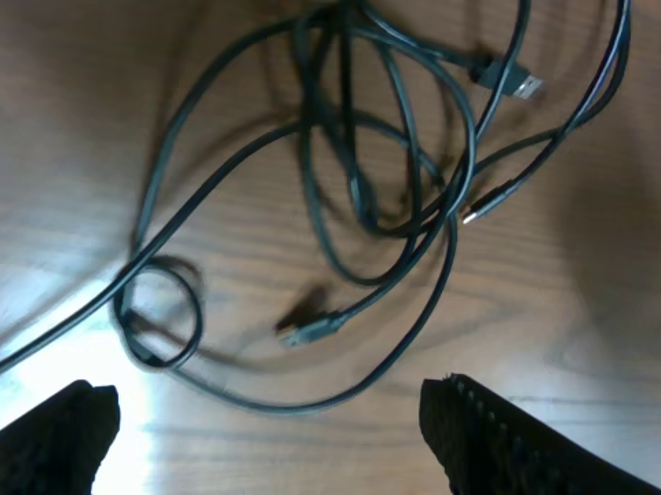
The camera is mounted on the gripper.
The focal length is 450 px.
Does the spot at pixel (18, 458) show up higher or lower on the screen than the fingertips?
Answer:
Lower.
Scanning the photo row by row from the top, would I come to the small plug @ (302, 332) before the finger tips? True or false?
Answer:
True.
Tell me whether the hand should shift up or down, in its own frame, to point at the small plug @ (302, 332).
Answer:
Down.
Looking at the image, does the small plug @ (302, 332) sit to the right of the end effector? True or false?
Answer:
true
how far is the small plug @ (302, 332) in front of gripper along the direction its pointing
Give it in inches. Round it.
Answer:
5 in forward.
